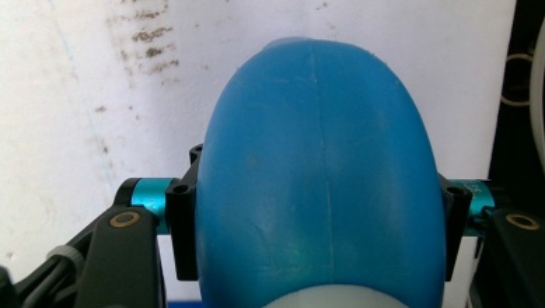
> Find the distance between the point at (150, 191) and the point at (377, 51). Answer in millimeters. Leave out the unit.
176
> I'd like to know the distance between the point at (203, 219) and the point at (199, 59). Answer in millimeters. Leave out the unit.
165
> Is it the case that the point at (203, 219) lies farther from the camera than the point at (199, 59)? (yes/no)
No.
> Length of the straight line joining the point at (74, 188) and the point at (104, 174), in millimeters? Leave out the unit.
30
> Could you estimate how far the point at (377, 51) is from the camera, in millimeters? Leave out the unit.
205
